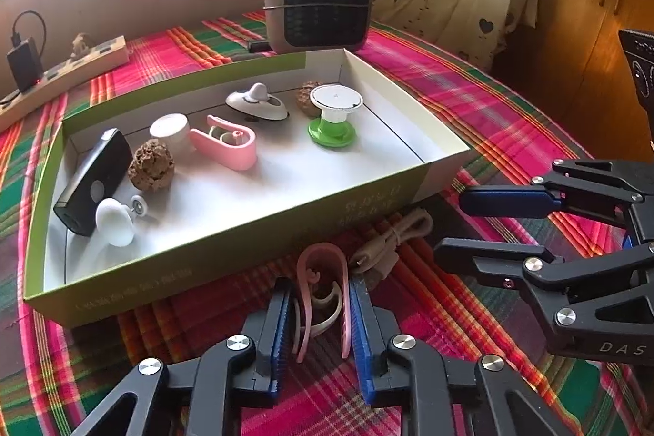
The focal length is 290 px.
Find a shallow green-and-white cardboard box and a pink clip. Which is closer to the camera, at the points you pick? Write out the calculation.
Shallow green-and-white cardboard box: pixel (95, 279), depth ≈ 8.5 cm
Pink clip: pixel (232, 148), depth ≈ 15.9 cm
Compare the depths: 8.5 < 15.9
Closer to the camera: shallow green-and-white cardboard box
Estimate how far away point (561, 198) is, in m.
0.12
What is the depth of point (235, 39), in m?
0.33
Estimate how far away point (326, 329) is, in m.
0.11
